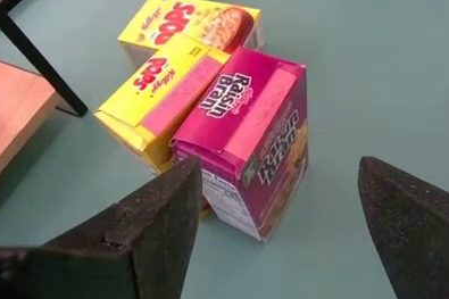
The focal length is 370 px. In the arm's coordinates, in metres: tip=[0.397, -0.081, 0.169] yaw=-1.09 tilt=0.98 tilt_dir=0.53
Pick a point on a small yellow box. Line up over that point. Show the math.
Small yellow box: at (157, 93)
Where the gripper would land: (284, 287)
Gap right in the image ≈ -0.063 m
Gap up in the image ≈ 0.074 m
Image right, in the arm's axes = (cos(yaw), sin(yaw)) = (cos(-1.09), sin(-1.09)) = (0.462, -0.887)
Image up, in the arm's axes = (-sin(yaw), cos(yaw)) = (0.887, 0.462)
Move = gap right · image right + gap up · image up = -0.063 · (0.462, -0.887) + 0.074 · (0.887, 0.462) = (0.037, 0.090) m
New position = tip + move = (0.397, -0.081) + (0.037, 0.090) = (0.434, 0.009) m
Length of the move = √(0.037² + 0.090²) = 0.097 m
Already lined up (within 0.02 m)? 0.097 ≥ 0.02, so no
